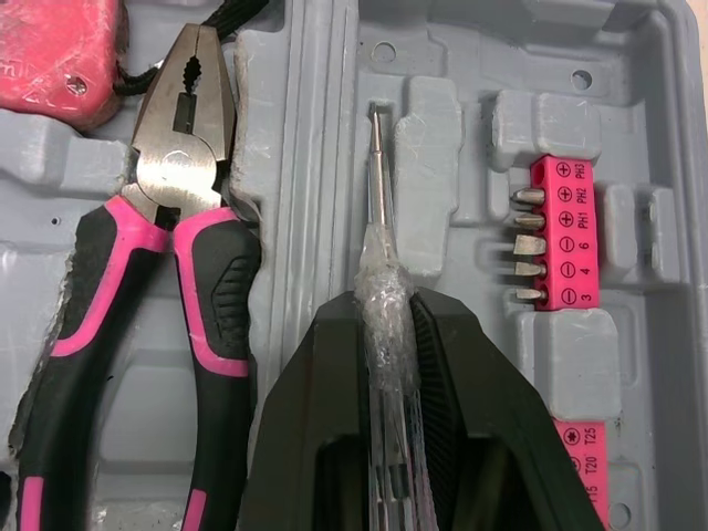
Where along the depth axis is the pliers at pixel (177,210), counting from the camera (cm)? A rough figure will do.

around 12 cm

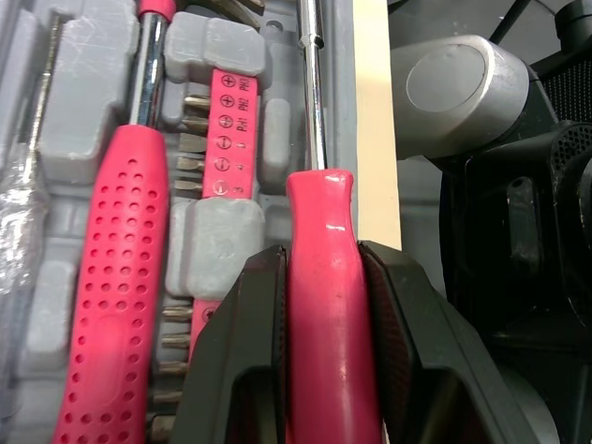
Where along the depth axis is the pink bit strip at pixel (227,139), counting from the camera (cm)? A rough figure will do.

around 12 cm

